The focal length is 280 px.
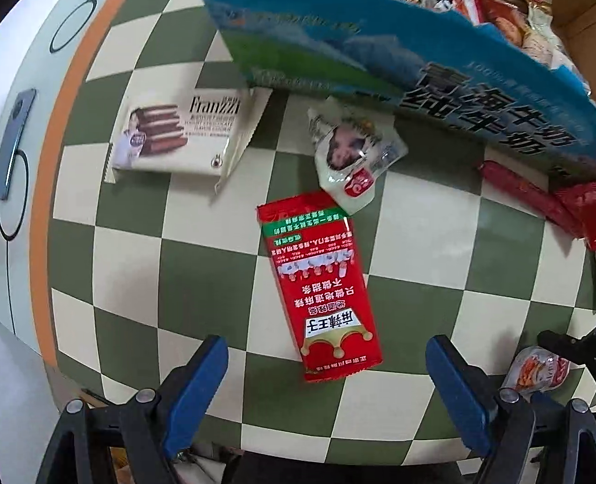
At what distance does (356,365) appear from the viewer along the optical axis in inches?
7.30

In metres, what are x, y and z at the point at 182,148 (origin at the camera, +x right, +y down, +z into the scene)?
(-0.080, -0.065, 0.175)

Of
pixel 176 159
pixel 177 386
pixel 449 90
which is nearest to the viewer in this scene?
pixel 177 386

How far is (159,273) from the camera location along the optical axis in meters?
0.192

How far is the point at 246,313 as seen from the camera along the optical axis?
7.45 inches

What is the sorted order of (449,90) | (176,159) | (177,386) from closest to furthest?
(177,386) < (449,90) < (176,159)

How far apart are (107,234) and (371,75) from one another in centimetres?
22.3

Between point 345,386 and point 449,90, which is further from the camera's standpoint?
point 345,386

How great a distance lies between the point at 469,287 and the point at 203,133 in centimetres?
21.7

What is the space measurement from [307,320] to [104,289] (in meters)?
0.175

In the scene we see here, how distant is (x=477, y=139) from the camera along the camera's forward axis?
0.169m

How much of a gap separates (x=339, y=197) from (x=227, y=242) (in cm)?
7.9

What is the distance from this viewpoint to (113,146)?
0.623ft

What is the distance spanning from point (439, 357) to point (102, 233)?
0.248 metres

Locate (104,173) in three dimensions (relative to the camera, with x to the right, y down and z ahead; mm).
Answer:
(-166, -60, 193)

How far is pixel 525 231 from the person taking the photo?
17.0cm

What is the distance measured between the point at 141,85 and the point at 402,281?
0.855ft

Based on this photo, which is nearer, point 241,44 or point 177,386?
point 177,386

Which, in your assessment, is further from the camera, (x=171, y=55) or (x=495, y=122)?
(x=171, y=55)

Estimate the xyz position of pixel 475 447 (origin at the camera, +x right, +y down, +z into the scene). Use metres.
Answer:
(0.049, 0.059, 0.052)

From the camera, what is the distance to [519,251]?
0.562ft

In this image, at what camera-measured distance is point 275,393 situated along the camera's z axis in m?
0.192

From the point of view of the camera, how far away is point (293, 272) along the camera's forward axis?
0.607 ft
